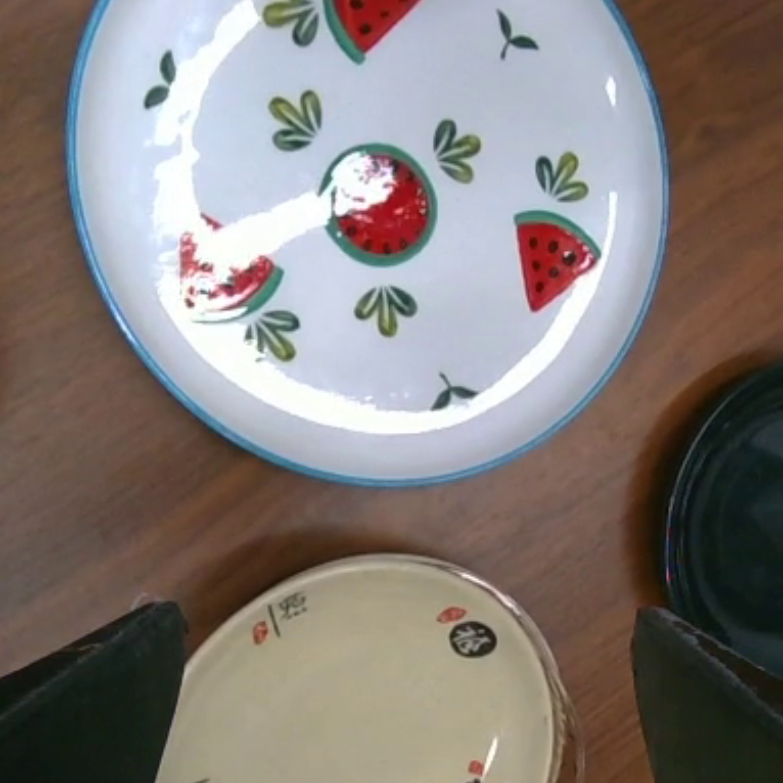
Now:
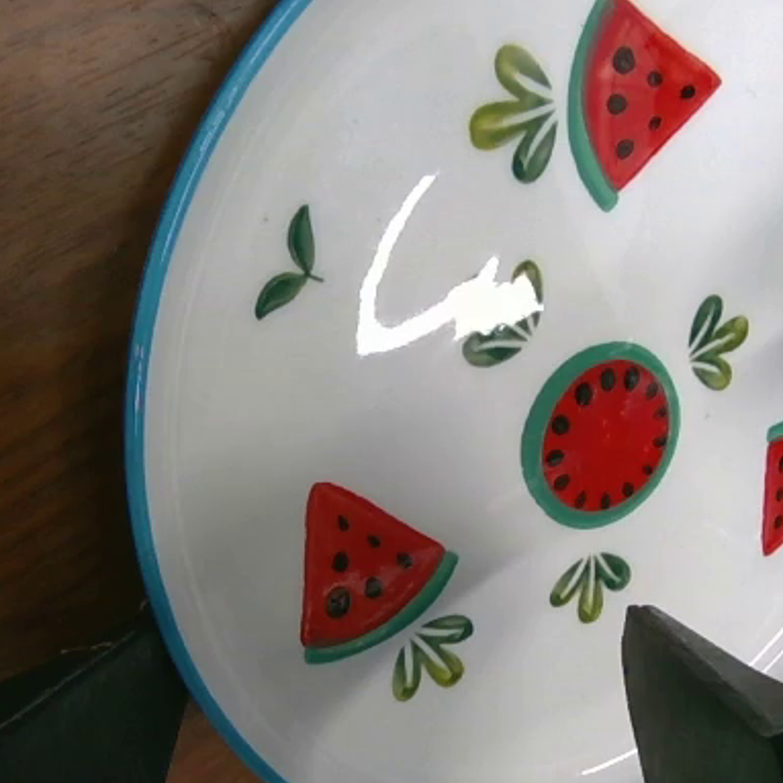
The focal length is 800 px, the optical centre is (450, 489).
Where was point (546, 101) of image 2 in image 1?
[309, 2]
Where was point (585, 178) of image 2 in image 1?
[341, 45]
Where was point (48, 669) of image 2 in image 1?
on the gripper
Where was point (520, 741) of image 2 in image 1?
[354, 396]
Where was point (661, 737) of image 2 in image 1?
on the gripper
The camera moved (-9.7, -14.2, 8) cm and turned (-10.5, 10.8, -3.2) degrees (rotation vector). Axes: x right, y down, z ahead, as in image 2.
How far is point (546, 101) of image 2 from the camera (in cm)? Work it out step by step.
Same point in image 1: (309, 2)
Lens distortion: small
Corrected for the turn = (309, 2) rotated by (10.5, -10.8, 3.2) degrees = (149, -278)
Disparity in x = 149 − 546 = -397 px
Pixels from centre = 149 − 450 = -301 px
Depth = (focal length × move right − pixels from centre × move ahead) / disparity = (800 × (-9.7) − (-301) × 8) / (-397) = (-7760 − (-2408)) / (-397) = -5352 / (-397) = 13.5 cm
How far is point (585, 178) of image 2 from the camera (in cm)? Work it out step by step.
Same point in image 1: (341, 45)
Lens distortion: small
Corrected for the turn = (341, 45) rotated by (10.5, -10.8, 3.2) degrees = (189, -211)
Disparity in x = 189 − 585 = -396 px
Pixels from centre = 189 − 450 = -261 px
Depth = (focal length × move right − pixels from centre × move ahead) / disparity = (800 × (-9.7) − (-261) × 8) / (-396) = (-7760 − (-2088)) / (-396) = -5672 / (-396) = 14.3 cm
